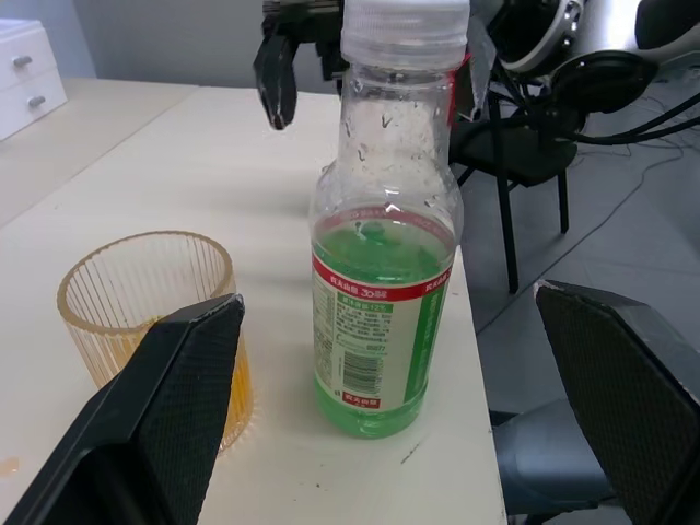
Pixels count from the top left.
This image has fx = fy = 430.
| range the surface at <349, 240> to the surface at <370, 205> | 0.6 in. |
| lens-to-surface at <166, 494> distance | 2.5 in. |
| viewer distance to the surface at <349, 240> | 6.3 in. |
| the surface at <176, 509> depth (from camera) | 2.6 in. |
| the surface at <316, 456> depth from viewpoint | 8.5 in. |
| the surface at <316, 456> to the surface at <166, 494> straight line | 6.6 in. |
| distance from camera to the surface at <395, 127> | 5.8 in. |
